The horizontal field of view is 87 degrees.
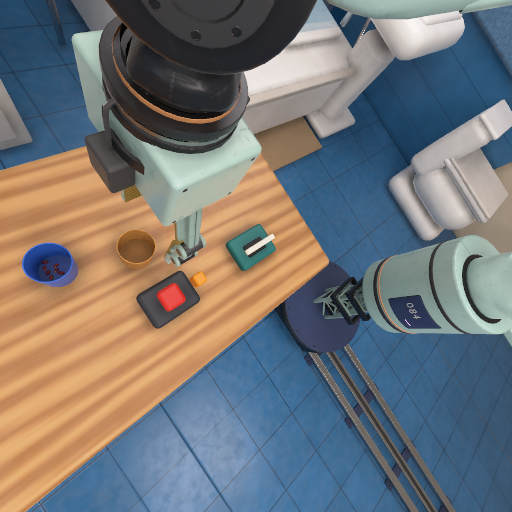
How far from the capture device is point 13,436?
0.47m

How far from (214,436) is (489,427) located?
7.272 feet

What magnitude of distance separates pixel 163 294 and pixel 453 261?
2.511 ft

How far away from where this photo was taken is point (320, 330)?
4.553 ft

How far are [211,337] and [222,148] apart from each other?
21.28 inches

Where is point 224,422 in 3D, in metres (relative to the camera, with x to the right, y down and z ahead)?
(-0.156, 0.826, 1.340)

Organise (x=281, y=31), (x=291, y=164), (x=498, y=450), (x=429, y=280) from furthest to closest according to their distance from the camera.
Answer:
1. (x=498, y=450)
2. (x=291, y=164)
3. (x=429, y=280)
4. (x=281, y=31)

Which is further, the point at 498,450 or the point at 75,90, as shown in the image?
the point at 498,450

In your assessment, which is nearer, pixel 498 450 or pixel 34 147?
pixel 34 147

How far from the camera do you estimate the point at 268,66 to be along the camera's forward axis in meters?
1.47

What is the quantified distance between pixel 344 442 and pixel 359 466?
0.547ft

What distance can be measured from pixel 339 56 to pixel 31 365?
2.18 m

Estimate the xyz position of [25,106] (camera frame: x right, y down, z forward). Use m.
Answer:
(-1.126, -0.730, 1.319)

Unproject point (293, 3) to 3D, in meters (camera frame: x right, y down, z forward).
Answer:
(0.013, -0.090, 0.096)

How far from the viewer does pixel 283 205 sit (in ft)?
2.73

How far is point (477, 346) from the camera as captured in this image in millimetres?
2279

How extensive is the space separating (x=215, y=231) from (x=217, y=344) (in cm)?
28.8

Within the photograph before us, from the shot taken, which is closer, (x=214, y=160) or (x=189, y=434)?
(x=214, y=160)

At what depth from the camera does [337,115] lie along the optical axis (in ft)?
6.99

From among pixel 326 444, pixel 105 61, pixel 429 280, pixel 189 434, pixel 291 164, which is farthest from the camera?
pixel 291 164

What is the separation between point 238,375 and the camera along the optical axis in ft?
4.67

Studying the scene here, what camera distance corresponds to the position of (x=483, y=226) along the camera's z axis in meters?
2.34

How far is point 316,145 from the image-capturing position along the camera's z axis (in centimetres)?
204.3
